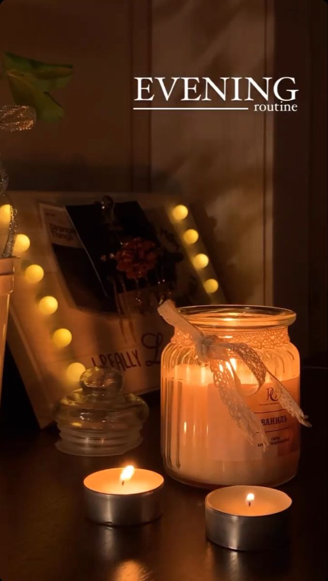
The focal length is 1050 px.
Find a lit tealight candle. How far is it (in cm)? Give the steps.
Location: (247, 517)
Edge pixels: (205, 516), (288, 518)
Size in the image = √((288 − 205)² + (518 − 516)²) = 83 px
Physical size ≈ 3.7 cm
Distance from the camera = focal length × physical size / size in the image = 1050 × 3.7 / 83 = 46.8 cm
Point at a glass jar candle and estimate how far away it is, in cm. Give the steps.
Location: (208, 413)
Edge pixels: (222, 484), (241, 307)
Size in the image = √((241 − 222)² + (484 − 307)²) = 178 px
Physical size ≈ 9.0 cm
Distance from the camera = focal length × physical size / size in the image = 1050 × 9.0 / 178 = 53.1 cm
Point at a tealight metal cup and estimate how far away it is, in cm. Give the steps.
Location: (246, 528)
Edge pixels: (206, 525), (288, 532)
Size in the image = √((288 − 206)² + (532 − 525)²) = 82 px
Physical size ≈ 3.6 cm
Distance from the camera = focal length × physical size / size in the image = 1050 × 3.6 / 82 = 46.1 cm
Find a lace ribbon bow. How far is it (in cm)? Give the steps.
Location: (228, 374)
Edge pixels: (164, 302), (304, 424)
Size in the image = √((304 − 164)² + (424 − 302)²) = 186 px
Physical size ≈ 9.0 cm
Distance from the camera = focal length × physical size / size in the image = 1050 × 9.0 / 186 = 50.8 cm
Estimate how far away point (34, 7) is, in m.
0.72
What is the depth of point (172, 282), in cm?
74.0
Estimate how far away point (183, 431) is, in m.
0.53
